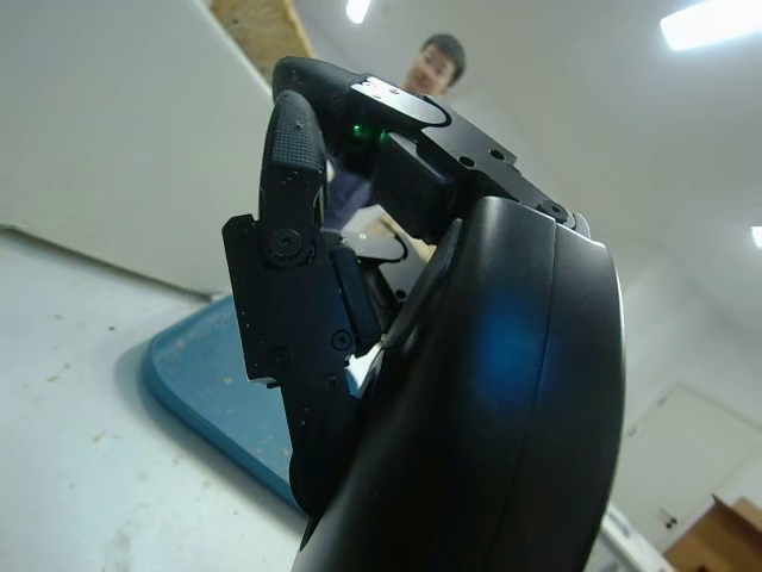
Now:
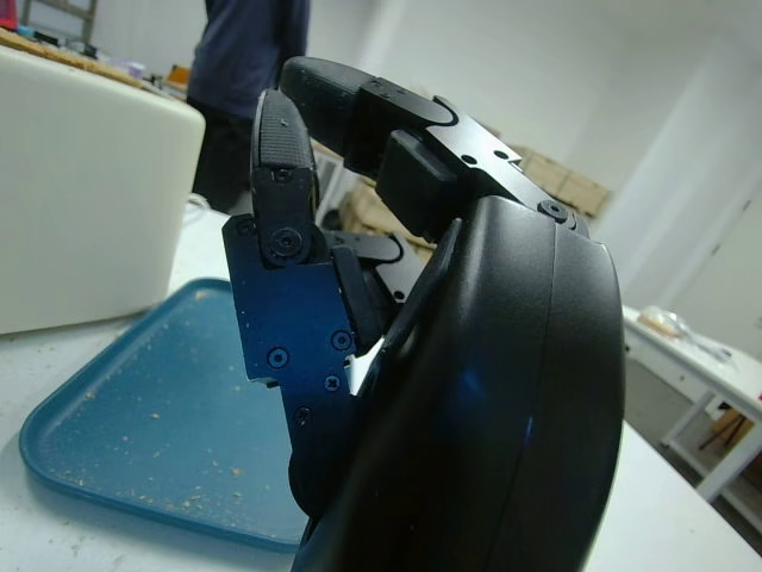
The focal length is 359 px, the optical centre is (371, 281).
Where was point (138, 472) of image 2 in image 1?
[217, 420]
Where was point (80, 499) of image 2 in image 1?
[176, 423]
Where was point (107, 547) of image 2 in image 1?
[196, 470]
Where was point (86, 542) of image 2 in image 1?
[181, 459]
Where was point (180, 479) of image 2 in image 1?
[246, 439]
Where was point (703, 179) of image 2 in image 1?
[630, 364]
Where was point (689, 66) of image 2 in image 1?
[635, 268]
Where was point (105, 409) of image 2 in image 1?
[191, 360]
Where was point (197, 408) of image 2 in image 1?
[253, 389]
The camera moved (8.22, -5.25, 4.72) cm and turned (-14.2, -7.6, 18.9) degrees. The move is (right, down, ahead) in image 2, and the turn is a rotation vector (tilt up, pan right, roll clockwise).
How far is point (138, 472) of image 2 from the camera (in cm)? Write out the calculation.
Same point in image 1: (217, 420)
Lens distortion: small
Corrected for the turn = (217, 420) rotated by (14.2, 7.6, -18.9) degrees = (312, 353)
Shift in x = 312 - 138 = 174 px
Pixels from centre = 312 - 371 = -59 px
Depth = (focal length * move right - pixels from centre * move ahead) / shift = (359 * 8.22 - (-59) * 4.72) / 174 = (2950.98 - (-278.48)) / 174 = 3229.46 / 174 = 18.6 cm
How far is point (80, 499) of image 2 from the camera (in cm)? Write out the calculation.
Same point in image 1: (176, 423)
Lens distortion: small
Corrected for the turn = (176, 423) rotated by (14.2, 7.6, -18.9) degrees = (280, 365)
Shift in x = 280 - 80 = 200 px
Pixels from centre = 280 - 371 = -91 px
Depth = (focal length * move right - pixels from centre * move ahead) / shift = (359 * 8.22 - (-91) * 4.72) / 200 = (2950.98 - (-429.52)) / 200 = 3380.5 / 200 = 16.9 cm
